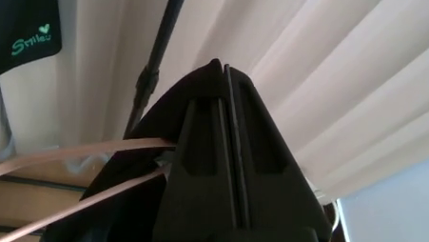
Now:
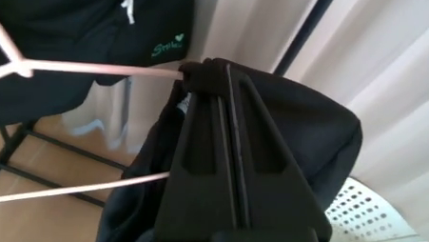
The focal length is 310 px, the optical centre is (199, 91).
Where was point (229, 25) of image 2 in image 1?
[102, 9]
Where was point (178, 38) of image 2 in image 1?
[43, 30]
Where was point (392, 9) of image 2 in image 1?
out of view
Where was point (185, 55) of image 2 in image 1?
[58, 48]
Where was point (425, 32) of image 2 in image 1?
[304, 4]
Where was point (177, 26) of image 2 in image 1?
[38, 14]
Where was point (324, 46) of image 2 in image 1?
[212, 23]
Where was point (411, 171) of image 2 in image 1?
[308, 135]
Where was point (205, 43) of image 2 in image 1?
[77, 32]
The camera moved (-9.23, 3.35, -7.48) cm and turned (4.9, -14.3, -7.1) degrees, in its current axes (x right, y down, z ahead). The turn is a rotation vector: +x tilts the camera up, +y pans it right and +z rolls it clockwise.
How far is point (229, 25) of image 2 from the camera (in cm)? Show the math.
In image 1: (102, 9)
Lens distortion: small
Without the rotation = (102, 9) rotated by (-4.9, 14.3, 7.1) degrees = (192, 34)
Disparity in x = 192 - 229 = -37 px
Pixels from centre = 192 - 199 = -7 px
Depth = (focal length * move right - pixels from centre * move ahead) / disparity = (310 * (-9.23) - (-7) * (-7.48)) / (-37) = (-2861.3 - 52.36) / (-37) = -2913.66 / (-37) = 78.7 cm
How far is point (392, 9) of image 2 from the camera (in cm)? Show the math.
In image 1: out of view, so can't triangulate
Depth by eye ≈ 65.4 cm
